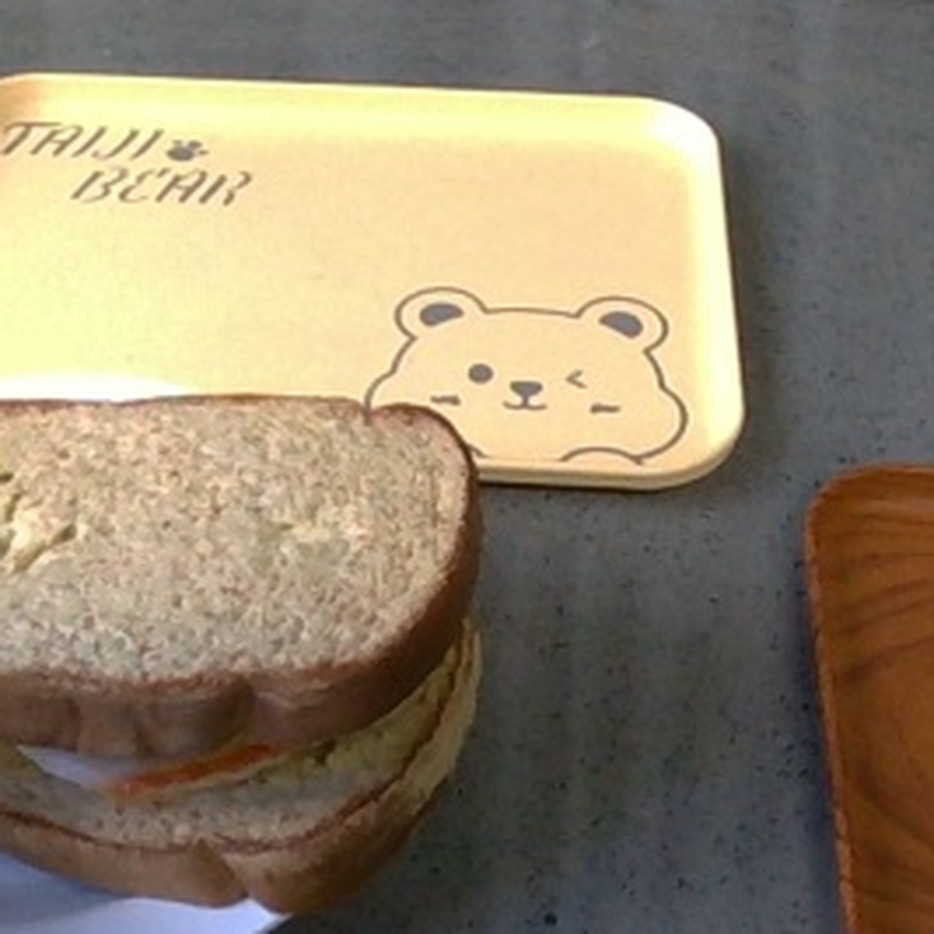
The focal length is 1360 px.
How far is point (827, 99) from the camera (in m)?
0.611
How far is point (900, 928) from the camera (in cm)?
34.1
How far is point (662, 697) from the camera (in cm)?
38.7
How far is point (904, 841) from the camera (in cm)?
35.8
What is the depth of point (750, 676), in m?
0.397
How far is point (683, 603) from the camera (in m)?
0.409
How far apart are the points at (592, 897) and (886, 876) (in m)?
0.076
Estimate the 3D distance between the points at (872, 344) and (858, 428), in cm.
4.8
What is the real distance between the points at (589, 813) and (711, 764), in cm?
3.8
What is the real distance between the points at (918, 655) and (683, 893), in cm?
10.6
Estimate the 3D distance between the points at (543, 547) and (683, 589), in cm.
4.6
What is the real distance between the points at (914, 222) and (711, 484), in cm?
18.2
